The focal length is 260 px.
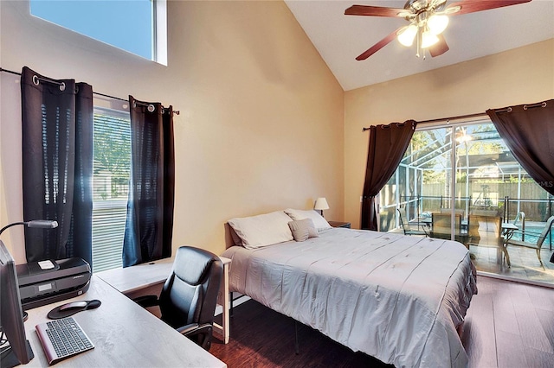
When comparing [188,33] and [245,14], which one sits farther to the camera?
[245,14]

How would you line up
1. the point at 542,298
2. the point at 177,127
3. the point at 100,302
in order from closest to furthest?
the point at 100,302 → the point at 177,127 → the point at 542,298

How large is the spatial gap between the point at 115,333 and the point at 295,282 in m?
1.30

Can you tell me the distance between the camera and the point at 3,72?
5.22 feet

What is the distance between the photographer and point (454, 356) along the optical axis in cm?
143

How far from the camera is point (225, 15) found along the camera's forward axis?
9.59 ft

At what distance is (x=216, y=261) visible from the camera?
147 centimetres

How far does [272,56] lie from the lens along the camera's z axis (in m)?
3.52

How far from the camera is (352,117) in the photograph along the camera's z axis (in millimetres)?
4953

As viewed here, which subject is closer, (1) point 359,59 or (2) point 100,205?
(2) point 100,205

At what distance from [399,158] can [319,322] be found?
10.7 feet

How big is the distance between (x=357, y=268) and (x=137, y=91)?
7.56ft

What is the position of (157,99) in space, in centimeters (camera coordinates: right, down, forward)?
(-108, -76, 235)

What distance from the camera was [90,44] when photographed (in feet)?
6.40

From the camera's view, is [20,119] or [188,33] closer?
[20,119]

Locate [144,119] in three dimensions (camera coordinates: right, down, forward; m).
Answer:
(-1.12, -0.55, 2.21)

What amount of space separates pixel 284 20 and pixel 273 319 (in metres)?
3.87

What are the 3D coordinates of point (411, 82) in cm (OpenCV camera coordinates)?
(222, -167, 430)

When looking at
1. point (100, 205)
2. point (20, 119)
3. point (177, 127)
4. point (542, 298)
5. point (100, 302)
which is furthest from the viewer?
point (542, 298)

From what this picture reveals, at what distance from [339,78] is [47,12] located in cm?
413

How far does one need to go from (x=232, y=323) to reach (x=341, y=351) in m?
1.06

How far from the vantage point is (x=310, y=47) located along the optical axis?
13.8 feet

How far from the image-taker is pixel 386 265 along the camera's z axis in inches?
80.4
